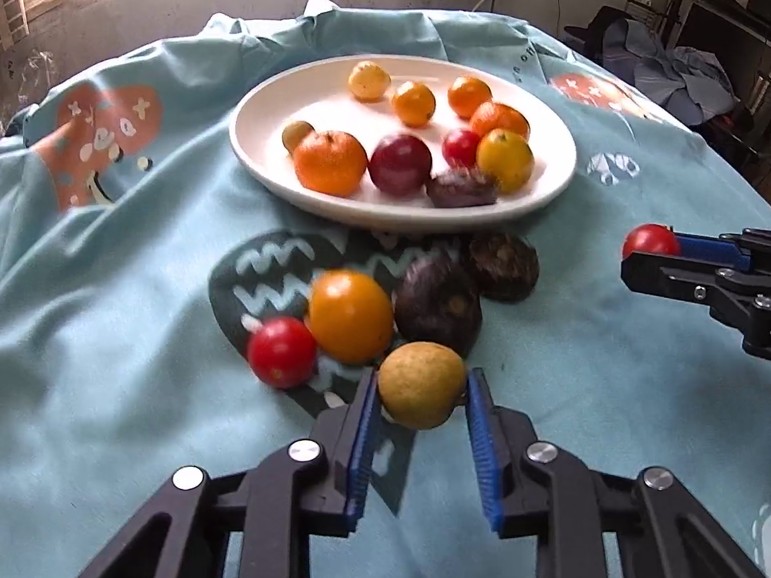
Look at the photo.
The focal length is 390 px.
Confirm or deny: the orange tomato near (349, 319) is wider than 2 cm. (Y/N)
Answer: Y.
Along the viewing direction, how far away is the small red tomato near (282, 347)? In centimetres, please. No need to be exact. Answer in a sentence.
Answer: The small red tomato near (282, 347) appears at a camera distance of 15 cm.
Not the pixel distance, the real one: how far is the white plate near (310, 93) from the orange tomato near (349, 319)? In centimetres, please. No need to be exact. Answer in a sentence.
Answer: The distance of the white plate near (310, 93) from the orange tomato near (349, 319) is about 24 cm.
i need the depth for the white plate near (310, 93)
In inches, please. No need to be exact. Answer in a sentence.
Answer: Along the camera's viewing axis, the white plate near (310, 93) is 12 in out.
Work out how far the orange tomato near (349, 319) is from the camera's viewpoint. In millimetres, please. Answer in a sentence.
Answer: Looking through the camera, the orange tomato near (349, 319) is about 155 mm away.
